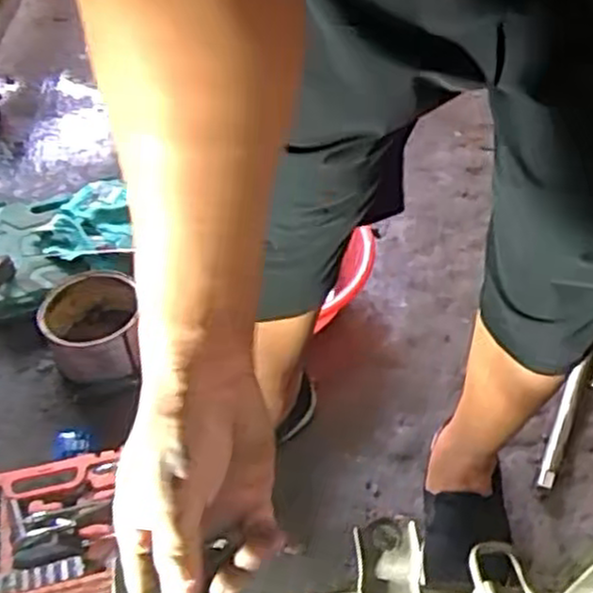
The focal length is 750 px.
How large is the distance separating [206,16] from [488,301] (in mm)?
523

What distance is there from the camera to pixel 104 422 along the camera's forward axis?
1.04 meters

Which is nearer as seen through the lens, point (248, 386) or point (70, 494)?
point (248, 386)

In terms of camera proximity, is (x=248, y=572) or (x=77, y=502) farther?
(x=77, y=502)

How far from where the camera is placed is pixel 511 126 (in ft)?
1.92

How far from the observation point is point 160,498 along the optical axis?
1.331 feet

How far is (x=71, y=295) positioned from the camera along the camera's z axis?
45.28 inches

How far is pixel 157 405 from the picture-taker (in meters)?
0.42

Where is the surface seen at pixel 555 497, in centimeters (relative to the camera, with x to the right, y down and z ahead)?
(34.6, 26.8, 99.6)

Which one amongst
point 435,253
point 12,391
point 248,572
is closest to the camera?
point 248,572

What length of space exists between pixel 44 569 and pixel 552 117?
74.5 cm

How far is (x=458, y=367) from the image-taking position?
1.13 m

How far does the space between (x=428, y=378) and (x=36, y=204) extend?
2.492 ft

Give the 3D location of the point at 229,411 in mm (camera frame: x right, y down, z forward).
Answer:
(-38, 65, 423)

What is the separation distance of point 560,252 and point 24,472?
72.2 centimetres

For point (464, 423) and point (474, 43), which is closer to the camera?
point (474, 43)

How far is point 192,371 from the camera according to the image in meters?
0.41

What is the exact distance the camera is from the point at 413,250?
136.4 cm

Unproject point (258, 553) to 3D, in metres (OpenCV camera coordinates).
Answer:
(-0.020, 0.139, 0.404)

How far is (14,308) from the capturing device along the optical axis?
44.52 inches

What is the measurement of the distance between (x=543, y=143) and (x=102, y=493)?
0.68 m

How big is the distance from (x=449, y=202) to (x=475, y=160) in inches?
5.56

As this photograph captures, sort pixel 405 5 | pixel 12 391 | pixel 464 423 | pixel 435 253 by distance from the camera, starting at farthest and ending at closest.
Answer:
pixel 435 253, pixel 12 391, pixel 464 423, pixel 405 5
